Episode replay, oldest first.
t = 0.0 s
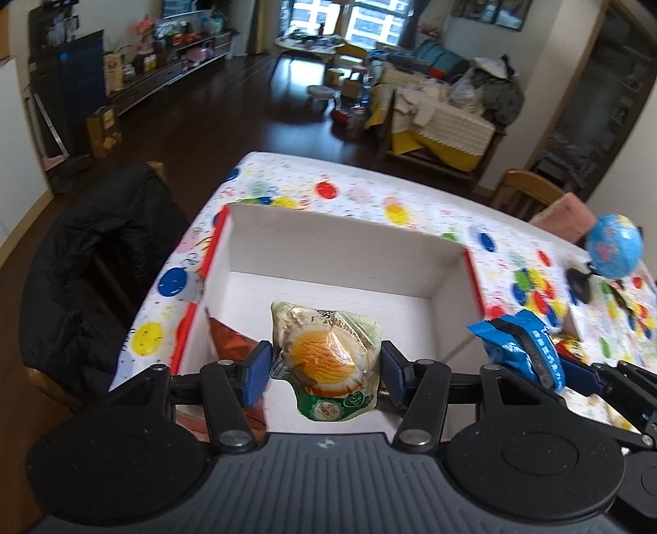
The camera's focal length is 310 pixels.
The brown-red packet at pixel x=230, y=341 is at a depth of 26.4 cm.
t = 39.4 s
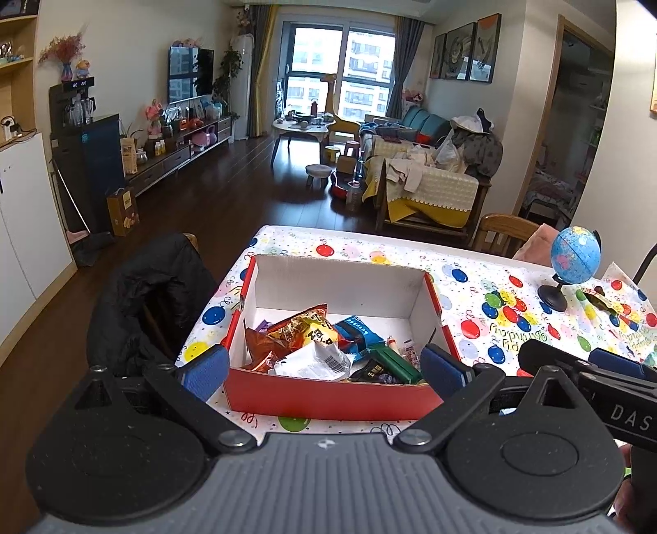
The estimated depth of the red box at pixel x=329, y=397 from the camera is 32.5 cm.
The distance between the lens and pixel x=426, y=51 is 358.9 cm.
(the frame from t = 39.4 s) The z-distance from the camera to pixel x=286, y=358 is 37.1 cm.
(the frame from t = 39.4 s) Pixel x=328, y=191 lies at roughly 296.5 cm from the camera.
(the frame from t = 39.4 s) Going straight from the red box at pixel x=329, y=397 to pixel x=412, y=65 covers 500.3 cm.
